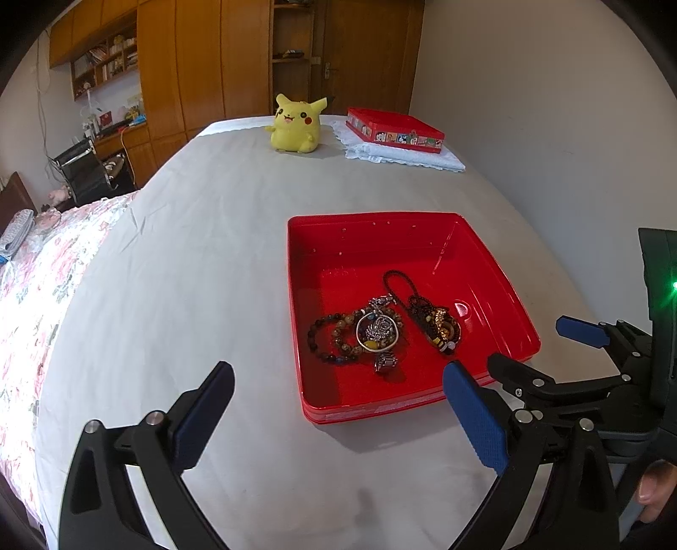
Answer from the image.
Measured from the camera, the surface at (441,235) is 36.5 centimeters away.
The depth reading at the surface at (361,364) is 26.3 centimeters.
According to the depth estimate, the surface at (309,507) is 16.5 centimeters from the camera.
